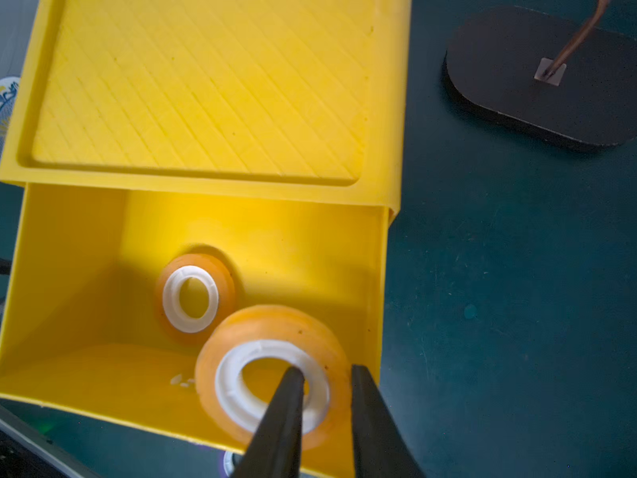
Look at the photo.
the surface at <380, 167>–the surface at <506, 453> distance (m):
0.327
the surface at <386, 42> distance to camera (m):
0.111
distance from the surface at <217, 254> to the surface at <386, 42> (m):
0.152
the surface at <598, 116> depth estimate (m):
0.275
